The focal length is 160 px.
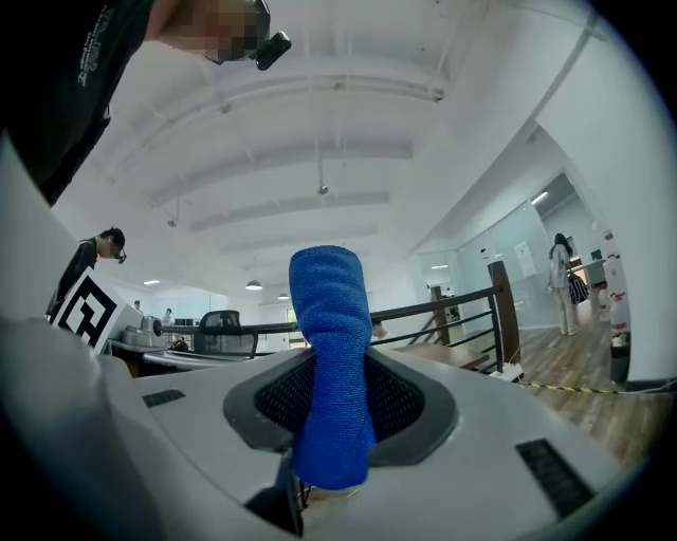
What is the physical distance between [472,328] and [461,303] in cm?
315.7

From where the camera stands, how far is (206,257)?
438.5 centimetres

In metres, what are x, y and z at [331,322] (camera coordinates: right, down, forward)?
(-0.006, 0.034, 0.100)

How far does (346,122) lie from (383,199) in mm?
2139

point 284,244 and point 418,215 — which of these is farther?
point 284,244

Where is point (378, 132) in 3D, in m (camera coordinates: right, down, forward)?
(0.613, -2.221, 2.081)

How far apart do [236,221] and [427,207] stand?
4.24 metres

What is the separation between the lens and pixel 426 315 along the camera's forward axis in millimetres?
2748

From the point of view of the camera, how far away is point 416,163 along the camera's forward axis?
239.4cm

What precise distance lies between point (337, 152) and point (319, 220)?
2.05 m

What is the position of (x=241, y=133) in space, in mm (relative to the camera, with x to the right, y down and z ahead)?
(-1467, -2025, 1715)

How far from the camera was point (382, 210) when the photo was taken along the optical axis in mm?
4128

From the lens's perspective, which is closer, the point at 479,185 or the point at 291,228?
the point at 479,185

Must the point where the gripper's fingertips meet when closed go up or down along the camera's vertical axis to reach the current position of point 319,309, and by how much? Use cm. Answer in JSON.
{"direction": "up", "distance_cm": 2.7}

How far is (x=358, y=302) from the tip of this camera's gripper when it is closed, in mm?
36

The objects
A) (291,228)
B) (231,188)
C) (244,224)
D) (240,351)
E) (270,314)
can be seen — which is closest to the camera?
(240,351)

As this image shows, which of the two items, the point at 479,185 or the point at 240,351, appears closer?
the point at 240,351

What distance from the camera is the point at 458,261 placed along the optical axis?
393.8cm

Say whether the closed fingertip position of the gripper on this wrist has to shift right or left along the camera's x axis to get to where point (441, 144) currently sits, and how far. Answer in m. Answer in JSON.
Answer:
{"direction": "right", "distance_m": 1.423}

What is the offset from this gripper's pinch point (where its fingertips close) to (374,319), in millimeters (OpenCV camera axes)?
(271, 331, 1065)

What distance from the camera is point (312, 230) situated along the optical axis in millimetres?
4619

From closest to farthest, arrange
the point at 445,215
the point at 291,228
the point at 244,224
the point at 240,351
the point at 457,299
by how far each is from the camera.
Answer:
the point at 240,351, the point at 457,299, the point at 445,215, the point at 244,224, the point at 291,228

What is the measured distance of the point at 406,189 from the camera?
2943mm

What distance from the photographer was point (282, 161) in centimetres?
230.8

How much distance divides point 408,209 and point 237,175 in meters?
3.35

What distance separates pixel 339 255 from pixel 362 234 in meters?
5.11

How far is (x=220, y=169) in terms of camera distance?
215.6 cm
